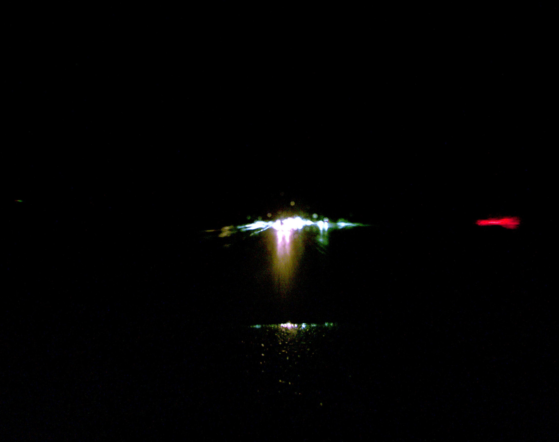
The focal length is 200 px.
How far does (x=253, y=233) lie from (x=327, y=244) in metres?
19.1

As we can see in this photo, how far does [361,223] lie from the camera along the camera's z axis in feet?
120

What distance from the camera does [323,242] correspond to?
14.7m

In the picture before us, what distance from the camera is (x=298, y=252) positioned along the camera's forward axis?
410 inches

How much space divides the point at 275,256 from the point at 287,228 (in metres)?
27.0

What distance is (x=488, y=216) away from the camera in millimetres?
25592

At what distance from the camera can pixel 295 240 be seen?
16.9 m

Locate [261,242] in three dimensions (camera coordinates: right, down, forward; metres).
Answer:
(-1.53, 1.55, 15.71)

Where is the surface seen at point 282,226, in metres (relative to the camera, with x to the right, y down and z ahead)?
(0.39, 0.63, 33.99)

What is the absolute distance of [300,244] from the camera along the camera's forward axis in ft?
45.5

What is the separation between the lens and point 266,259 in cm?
882

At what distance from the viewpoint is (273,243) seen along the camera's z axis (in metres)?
14.6

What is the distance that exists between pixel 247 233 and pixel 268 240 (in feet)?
28.5

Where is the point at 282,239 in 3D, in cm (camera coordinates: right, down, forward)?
(16, 147, 1736)

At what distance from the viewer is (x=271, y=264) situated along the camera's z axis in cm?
770
